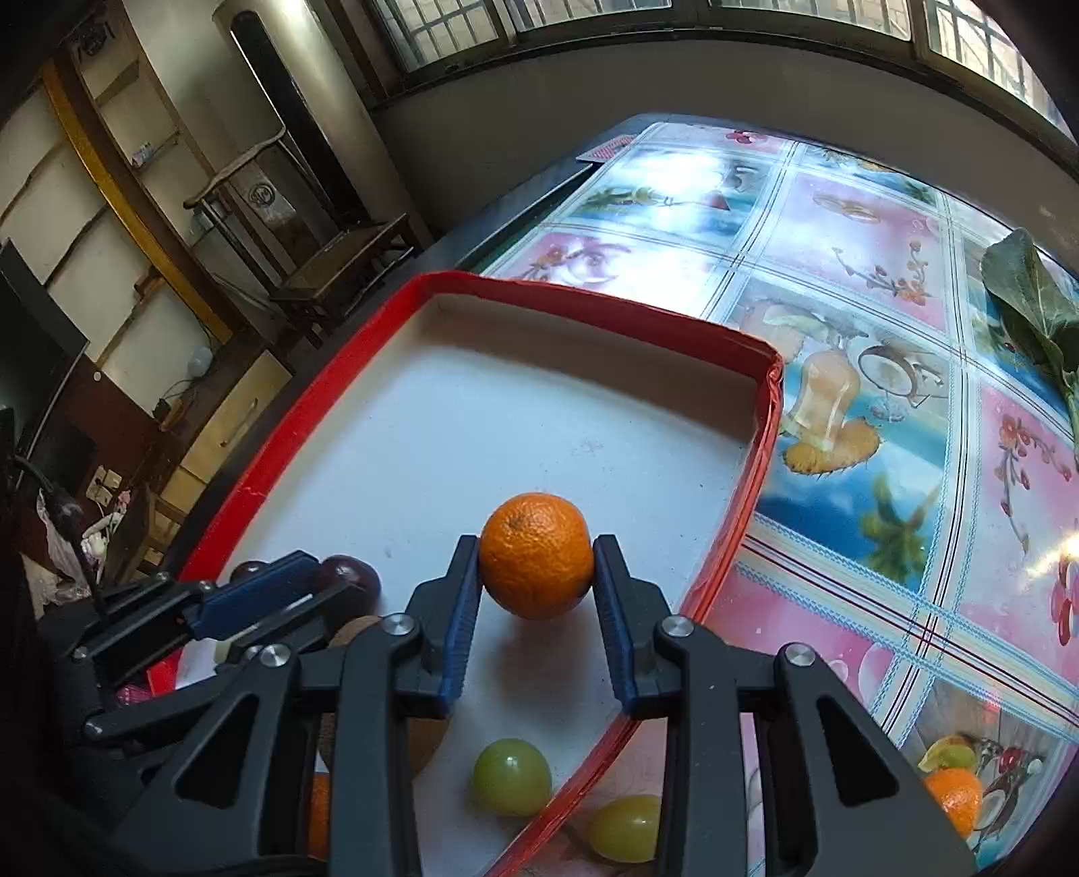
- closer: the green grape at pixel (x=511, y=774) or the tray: The green grape.
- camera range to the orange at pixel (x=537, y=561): 3.8 in.
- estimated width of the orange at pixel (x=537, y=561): 1.1 in.
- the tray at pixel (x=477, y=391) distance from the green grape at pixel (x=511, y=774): 6.1 in.
